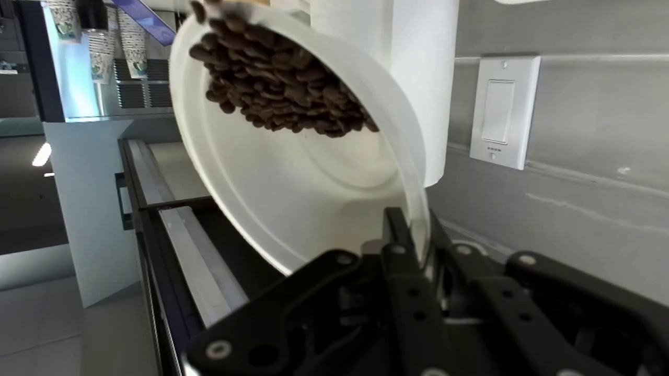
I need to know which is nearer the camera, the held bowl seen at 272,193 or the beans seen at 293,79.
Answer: beans
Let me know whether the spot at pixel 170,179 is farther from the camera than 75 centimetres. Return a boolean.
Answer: True
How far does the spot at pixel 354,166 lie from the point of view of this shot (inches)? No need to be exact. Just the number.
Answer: 9
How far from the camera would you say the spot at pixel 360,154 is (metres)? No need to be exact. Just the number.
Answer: 0.23
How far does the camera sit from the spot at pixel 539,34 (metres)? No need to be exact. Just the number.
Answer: 0.37
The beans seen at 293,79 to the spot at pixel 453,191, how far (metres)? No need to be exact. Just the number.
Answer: 0.38
